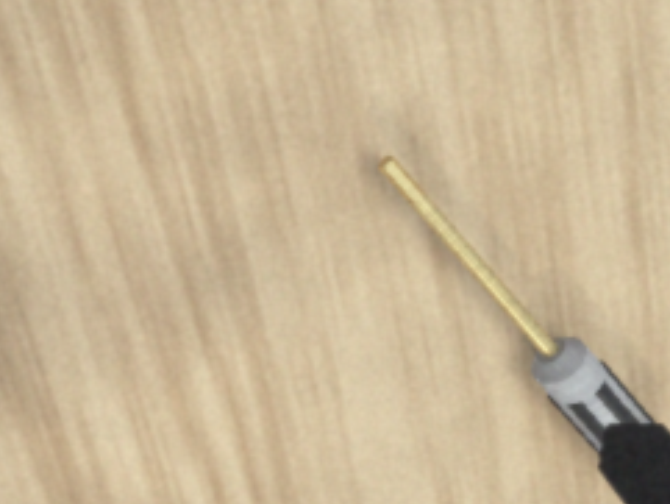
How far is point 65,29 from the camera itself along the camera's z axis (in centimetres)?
15.0

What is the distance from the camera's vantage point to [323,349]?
18.7 cm

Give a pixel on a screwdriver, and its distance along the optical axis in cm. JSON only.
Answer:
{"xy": [554, 360], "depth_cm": 18.9}

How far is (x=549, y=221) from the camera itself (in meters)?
0.189

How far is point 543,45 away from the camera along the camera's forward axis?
0.174 m

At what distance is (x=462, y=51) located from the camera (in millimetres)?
171

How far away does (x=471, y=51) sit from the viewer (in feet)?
0.561
